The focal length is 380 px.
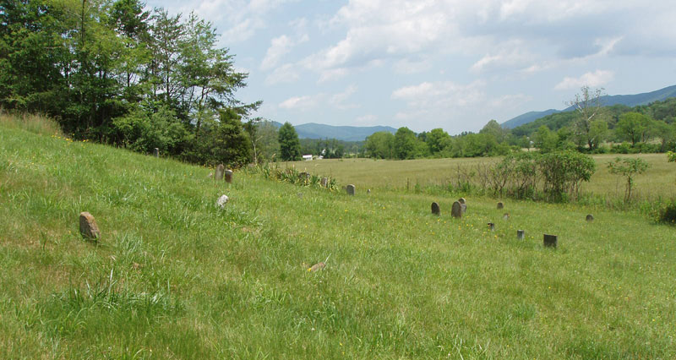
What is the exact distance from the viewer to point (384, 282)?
16.5ft

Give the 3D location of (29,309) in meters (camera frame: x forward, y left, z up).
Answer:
(2.98, 2.40, -1.01)

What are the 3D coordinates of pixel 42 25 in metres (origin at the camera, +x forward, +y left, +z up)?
(25.59, 19.74, 10.31)

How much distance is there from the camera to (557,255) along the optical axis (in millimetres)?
8953

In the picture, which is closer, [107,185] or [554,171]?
[107,185]

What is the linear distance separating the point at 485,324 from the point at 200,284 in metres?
3.12

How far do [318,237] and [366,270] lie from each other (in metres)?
1.85

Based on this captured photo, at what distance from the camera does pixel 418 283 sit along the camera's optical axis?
5.24m

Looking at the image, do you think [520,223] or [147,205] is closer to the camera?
[147,205]

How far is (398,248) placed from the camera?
7309 mm

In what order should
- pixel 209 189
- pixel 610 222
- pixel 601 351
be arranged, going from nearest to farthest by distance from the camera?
pixel 601 351 → pixel 209 189 → pixel 610 222

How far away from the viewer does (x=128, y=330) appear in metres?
3.00

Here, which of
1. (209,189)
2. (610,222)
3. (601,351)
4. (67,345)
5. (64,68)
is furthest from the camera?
(64,68)

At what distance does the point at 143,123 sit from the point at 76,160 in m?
19.5

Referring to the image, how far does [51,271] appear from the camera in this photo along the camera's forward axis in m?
3.76

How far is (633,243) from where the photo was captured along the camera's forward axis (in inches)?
504

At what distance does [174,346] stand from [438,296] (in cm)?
314

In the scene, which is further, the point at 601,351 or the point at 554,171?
the point at 554,171

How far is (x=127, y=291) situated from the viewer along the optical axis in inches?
138

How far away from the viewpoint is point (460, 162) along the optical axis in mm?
65312

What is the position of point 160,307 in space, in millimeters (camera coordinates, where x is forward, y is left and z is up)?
(3453, 1596, -1147)

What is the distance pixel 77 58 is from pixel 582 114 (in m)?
84.6

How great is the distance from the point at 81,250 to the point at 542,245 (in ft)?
33.4
